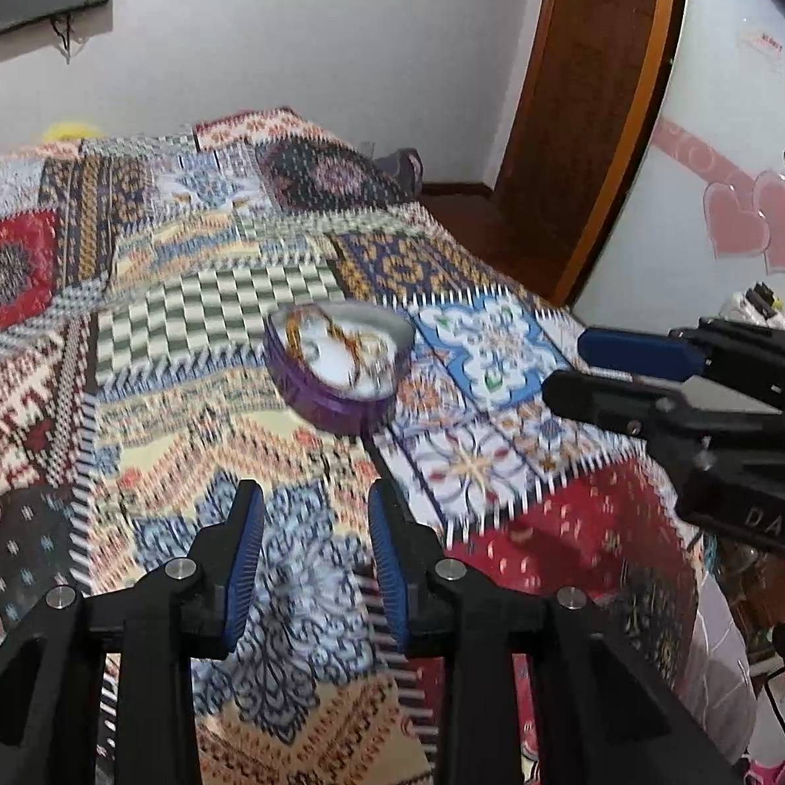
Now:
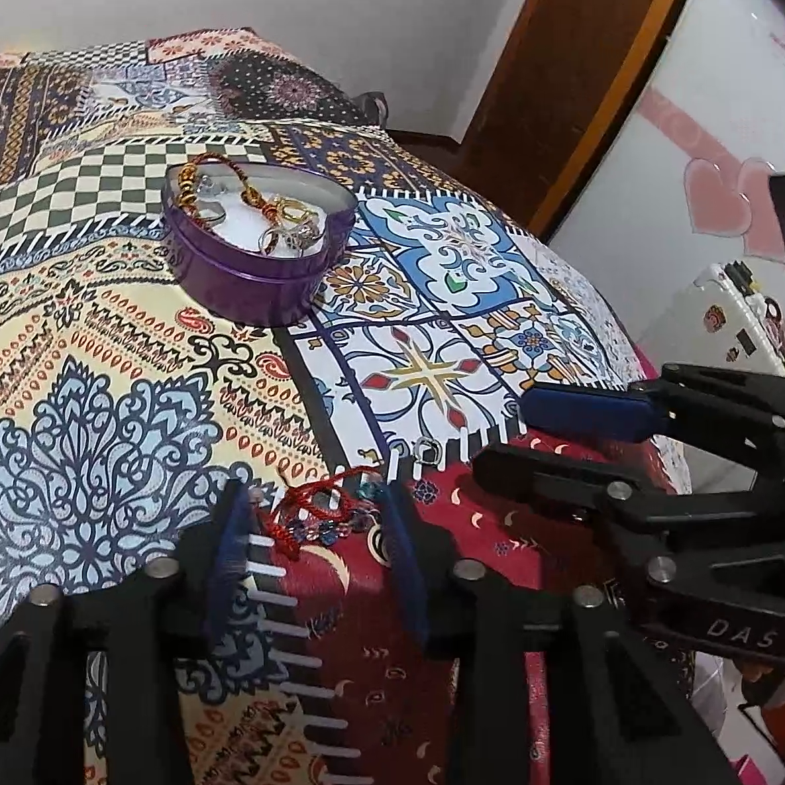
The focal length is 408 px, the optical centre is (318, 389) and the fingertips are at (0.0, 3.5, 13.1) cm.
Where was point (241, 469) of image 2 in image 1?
[352, 539]
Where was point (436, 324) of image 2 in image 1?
[478, 423]
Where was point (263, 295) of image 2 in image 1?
[354, 415]
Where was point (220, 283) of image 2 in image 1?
[322, 407]
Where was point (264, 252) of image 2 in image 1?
[353, 384]
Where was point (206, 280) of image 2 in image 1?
[311, 404]
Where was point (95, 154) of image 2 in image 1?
[191, 280]
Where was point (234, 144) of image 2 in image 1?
[307, 265]
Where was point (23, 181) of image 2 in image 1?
[128, 298]
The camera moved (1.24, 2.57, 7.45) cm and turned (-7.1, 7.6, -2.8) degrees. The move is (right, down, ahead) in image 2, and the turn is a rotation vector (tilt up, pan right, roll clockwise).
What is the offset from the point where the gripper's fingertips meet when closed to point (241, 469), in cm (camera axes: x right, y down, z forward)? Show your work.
In image 1: (352, 539)
Lens distortion: too large to triangulate
Depth: about 12.5 cm
Right of the camera = (x - centre x) * depth / focal length = (241 - 318) * 12.5 / 408 = -2.4 cm
Down from the camera = (y - centre y) * depth / focal length = (469 - 389) * 12.5 / 408 = 2.5 cm
From the fingertips = (right, down, depth) - fingertips = (-2.4, 2.5, 12.5) - (0.0, 3.5, 13.1) = (-2.4, -1.0, -0.6) cm
Between the fingers? maybe
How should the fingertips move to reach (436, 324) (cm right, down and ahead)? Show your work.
In image 1: (478, 423)
Lens distortion: too large to triangulate
Depth: about 18.9 cm
Right of the camera: about 5.7 cm
Down from the camera: about -3.1 cm
From the fingertips = (right, down, depth) - fingertips = (5.7, -3.1, 18.9) - (0.0, 3.5, 13.1) = (5.7, -6.6, 5.8) cm
Between the fingers? no
